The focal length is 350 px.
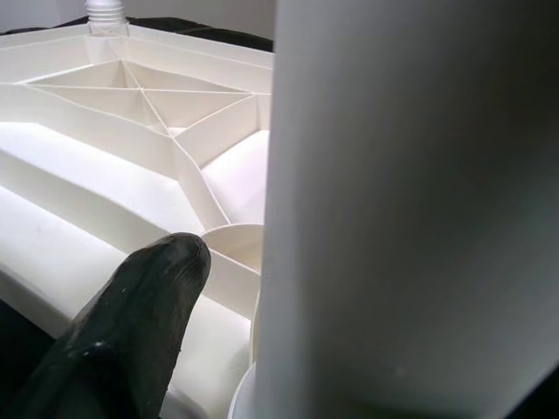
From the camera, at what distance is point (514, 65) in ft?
0.14

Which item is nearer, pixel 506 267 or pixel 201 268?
pixel 506 267

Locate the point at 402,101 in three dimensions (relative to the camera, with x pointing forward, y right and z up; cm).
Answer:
(6.1, 2.1, 1.8)

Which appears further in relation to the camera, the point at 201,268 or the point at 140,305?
the point at 201,268

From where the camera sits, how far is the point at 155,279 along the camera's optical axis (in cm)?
7.1

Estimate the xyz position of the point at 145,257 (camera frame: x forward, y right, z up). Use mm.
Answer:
(76, -29, -11)

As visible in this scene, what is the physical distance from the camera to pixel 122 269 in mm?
74

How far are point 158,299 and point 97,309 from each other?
11 millimetres

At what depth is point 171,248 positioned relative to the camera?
0.08 meters

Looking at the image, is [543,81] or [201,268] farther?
[201,268]

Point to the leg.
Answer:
[410,201]

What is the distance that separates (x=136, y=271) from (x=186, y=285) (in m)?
0.01

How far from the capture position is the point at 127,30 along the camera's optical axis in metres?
0.47

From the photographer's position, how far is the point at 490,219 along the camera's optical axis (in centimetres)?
5.4

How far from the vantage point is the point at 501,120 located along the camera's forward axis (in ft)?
0.15

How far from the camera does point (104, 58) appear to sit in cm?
45.4
